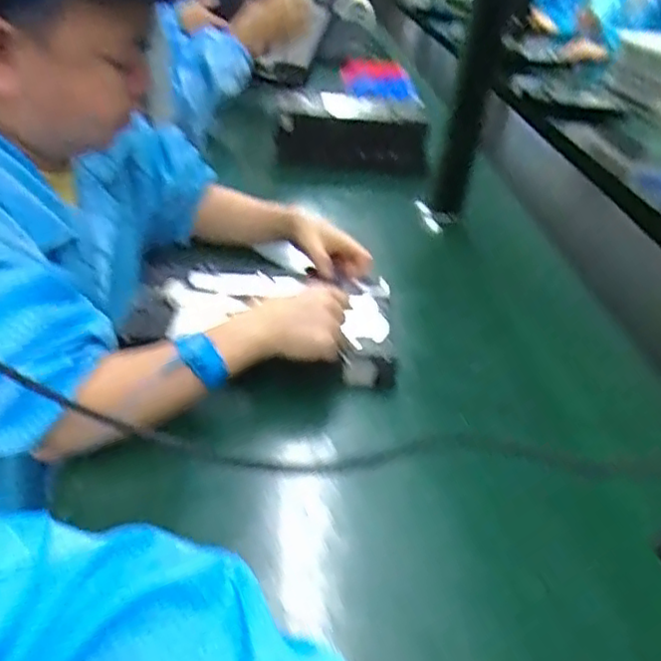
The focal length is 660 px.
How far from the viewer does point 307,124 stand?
1057mm

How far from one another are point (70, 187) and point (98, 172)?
3.6 cm

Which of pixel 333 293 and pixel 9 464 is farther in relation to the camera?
pixel 333 293

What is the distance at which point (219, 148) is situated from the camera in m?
1.090

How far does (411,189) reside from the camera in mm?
1021

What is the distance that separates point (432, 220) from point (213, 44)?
0.510 m

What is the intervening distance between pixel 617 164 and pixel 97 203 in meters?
1.888

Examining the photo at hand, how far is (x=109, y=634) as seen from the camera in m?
0.278

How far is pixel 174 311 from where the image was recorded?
0.600m

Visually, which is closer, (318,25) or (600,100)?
(318,25)

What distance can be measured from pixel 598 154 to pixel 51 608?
7.051 feet

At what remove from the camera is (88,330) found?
45.7cm

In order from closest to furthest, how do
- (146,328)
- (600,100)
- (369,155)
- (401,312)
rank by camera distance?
(146,328) → (401,312) → (369,155) → (600,100)

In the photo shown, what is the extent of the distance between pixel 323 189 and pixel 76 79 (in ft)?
1.928

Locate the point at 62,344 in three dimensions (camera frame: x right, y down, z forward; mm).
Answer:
(-179, 10, 439)

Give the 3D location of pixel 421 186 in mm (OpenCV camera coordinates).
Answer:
(139, -220, 1005)

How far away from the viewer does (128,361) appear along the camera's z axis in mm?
472

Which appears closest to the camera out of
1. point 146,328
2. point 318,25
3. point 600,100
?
point 146,328

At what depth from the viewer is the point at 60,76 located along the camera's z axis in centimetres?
46.8

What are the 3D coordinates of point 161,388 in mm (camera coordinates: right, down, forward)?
(-123, 42, 478)

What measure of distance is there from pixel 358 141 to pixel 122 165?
53.8 centimetres

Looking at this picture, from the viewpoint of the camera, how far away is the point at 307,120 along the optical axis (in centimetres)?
105.6

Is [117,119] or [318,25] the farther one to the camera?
[318,25]
